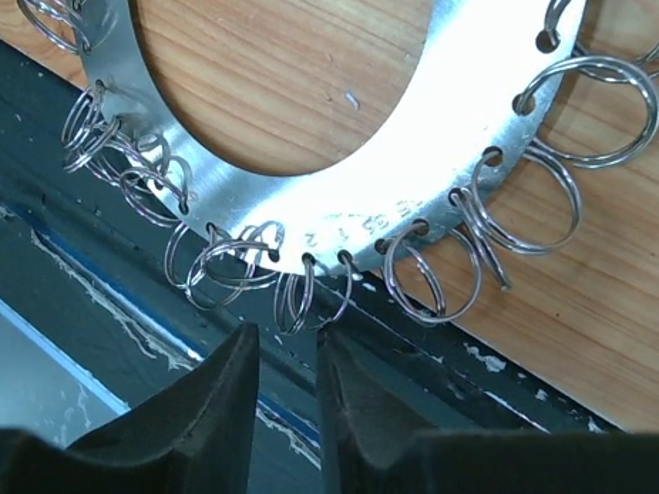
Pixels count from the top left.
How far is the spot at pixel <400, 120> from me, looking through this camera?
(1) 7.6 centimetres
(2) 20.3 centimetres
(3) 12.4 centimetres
3

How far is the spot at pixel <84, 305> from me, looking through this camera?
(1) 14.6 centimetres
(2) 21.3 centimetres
2

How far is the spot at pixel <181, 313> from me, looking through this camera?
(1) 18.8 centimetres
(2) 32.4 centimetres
1

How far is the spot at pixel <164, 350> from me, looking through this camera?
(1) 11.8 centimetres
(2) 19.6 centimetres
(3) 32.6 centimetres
2

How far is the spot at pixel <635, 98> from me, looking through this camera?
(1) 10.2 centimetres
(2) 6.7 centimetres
1

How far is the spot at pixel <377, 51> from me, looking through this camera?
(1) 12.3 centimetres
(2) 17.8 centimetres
1

